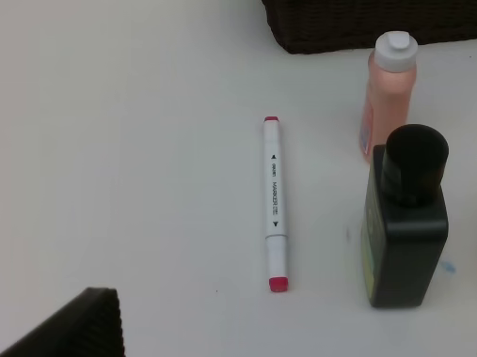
gripper centering move for the dark basket at x=403, y=2 (cm; count right and up as positive) ... 9.8, 1.3
the pink bottle at x=389, y=91 depth value (cm) ... 38.7
the pink bottle at x=389, y=91 side relative to gripper (left/right) ... right
required lateral move for the marker at x=273, y=205 ... left
